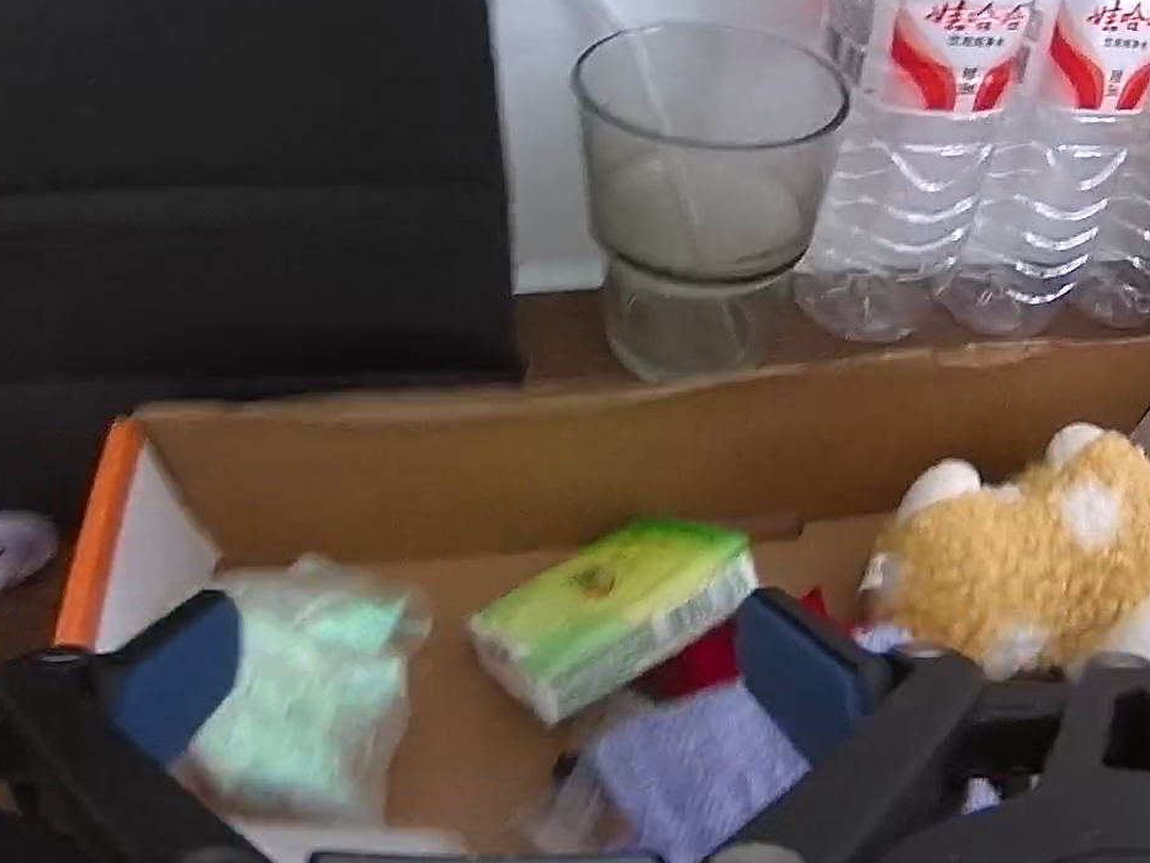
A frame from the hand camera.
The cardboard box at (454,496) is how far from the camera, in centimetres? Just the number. 25.5
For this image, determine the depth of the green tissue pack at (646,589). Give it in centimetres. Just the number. 22.7
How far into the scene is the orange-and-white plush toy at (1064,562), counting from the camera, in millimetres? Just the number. 205
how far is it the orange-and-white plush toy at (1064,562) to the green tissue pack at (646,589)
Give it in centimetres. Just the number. 11.3
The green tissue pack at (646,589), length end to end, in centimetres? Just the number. 7.3
